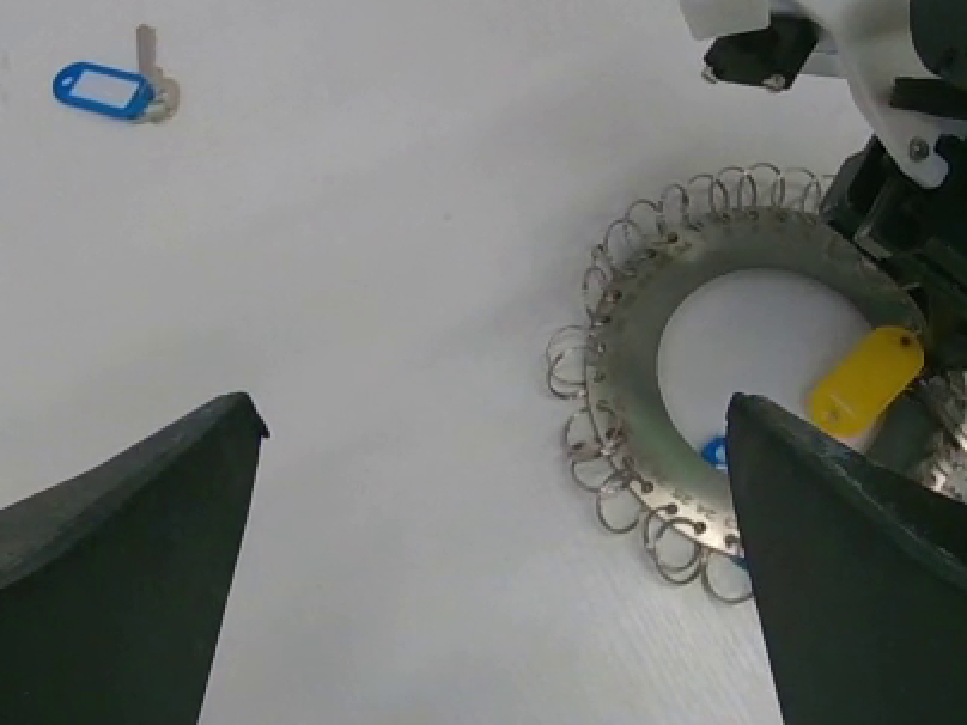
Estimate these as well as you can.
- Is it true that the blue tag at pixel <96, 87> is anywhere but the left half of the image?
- No.
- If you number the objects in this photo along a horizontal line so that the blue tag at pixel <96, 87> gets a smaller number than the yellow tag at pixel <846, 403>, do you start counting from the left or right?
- Left.
